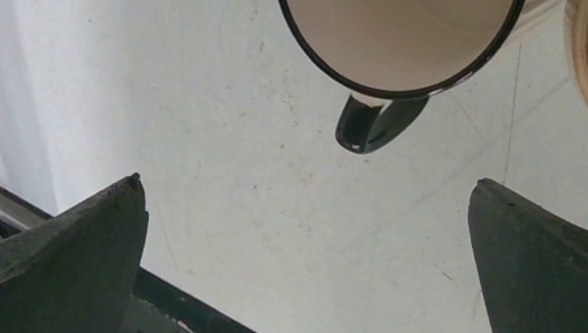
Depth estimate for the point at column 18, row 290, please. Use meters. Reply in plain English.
The point at column 18, row 290 lies at roughly 0.086 meters from the camera.
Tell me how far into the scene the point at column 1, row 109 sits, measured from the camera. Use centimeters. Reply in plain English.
The range from the camera to the point at column 1, row 109 is 56.3 centimeters.
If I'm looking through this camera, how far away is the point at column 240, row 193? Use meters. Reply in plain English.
The point at column 240, row 193 has a depth from the camera of 0.392 meters.
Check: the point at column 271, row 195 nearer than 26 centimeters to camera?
No.
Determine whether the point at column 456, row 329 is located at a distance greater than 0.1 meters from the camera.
Yes.
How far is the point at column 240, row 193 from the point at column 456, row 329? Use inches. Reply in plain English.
The real-world distance between the point at column 240, row 193 and the point at column 456, row 329 is approximately 6.5 inches.
